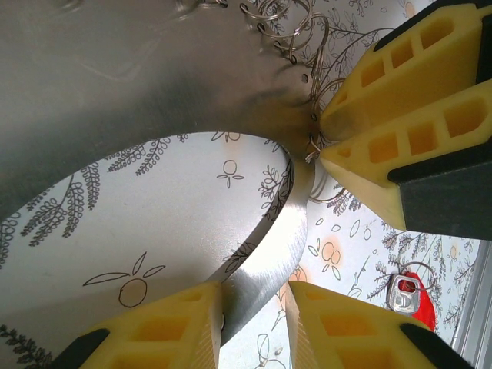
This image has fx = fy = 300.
Prompt: Q: lateral offset of the red key located at [416, 300] from the end effector's fingertips. (in inches) Use a full sentence.
Response: Centering the tool tip on the red key located at [416, 300] calls for a sideways translation of 3.8 in right.

Prompt: How much approach distance remains between the fingertips and the red key located at [416, 300], in inches? Use a full sentence.
Response: Only counting the approach direction, the red key located at [416, 300] is forward of the fingertip plane by 2.2 in.

